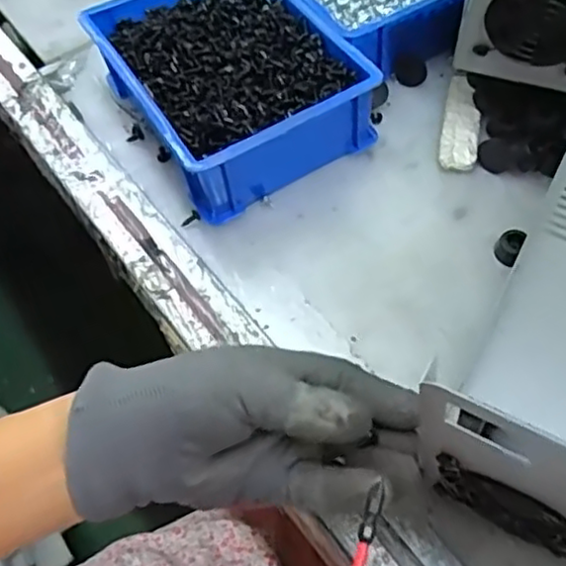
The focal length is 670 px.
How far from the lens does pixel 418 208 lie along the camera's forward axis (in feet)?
1.472

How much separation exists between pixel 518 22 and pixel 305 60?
148 mm

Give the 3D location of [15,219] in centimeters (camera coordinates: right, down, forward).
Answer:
(-51.3, -12.6, 134.9)

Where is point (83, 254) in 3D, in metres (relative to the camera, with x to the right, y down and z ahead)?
(-0.413, -0.062, 1.451)

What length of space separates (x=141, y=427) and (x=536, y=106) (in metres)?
0.335

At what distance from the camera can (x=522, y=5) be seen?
381 mm

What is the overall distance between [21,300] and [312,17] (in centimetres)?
116.2

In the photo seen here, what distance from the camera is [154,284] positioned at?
0.442 m

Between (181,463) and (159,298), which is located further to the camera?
(159,298)

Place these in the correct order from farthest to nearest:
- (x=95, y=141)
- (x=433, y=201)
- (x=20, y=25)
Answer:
1. (x=20, y=25)
2. (x=95, y=141)
3. (x=433, y=201)

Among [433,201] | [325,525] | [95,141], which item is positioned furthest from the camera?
[95,141]

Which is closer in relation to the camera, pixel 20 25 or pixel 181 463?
pixel 181 463

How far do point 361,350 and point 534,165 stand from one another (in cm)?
18.4

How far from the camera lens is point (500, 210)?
44.5 centimetres

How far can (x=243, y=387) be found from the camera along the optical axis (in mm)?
314

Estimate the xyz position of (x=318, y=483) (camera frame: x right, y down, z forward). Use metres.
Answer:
(0.017, 0.093, 0.325)

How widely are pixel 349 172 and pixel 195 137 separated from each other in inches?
4.51

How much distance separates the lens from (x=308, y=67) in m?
0.459

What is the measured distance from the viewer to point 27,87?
0.554 metres

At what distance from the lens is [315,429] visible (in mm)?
315

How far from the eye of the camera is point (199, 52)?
0.481 metres

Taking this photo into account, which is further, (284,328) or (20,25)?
(20,25)
